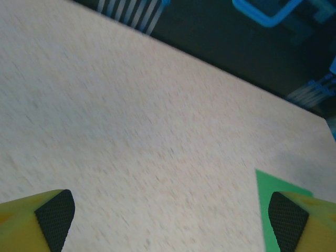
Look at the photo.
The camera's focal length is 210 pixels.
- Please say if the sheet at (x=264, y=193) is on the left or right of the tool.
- right
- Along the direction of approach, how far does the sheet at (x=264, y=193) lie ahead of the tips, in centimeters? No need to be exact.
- 24 centimeters
